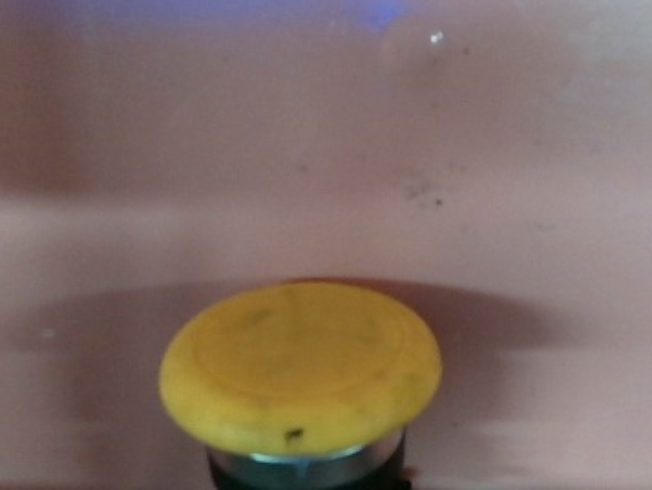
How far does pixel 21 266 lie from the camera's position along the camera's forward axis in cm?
12.1

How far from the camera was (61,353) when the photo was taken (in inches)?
4.96

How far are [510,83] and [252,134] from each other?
0.04 metres

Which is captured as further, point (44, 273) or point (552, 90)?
point (44, 273)

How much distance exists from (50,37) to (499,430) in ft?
0.31

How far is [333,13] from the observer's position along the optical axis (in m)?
0.10

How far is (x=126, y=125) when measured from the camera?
0.11 metres

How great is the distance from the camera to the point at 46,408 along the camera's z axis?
0.428 feet

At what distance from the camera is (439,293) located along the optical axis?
11.3 cm

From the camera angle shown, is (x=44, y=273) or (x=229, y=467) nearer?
(x=229, y=467)

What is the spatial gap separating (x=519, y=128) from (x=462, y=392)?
0.04 metres

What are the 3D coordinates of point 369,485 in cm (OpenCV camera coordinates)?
(0.6, 3.4, 9.8)

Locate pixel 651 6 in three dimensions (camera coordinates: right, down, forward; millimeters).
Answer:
(44, -32, 95)

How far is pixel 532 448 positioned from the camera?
121 mm

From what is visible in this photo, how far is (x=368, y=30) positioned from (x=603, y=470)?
8.5 cm

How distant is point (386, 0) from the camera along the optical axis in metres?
0.10

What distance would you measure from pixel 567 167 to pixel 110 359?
8.3 cm

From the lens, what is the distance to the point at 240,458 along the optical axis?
9.4cm

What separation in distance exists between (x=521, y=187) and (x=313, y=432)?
0.159ft

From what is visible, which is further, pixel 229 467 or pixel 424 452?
pixel 424 452

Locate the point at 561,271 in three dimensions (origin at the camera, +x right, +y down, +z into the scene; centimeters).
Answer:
(3.7, 0.4, 10.9)
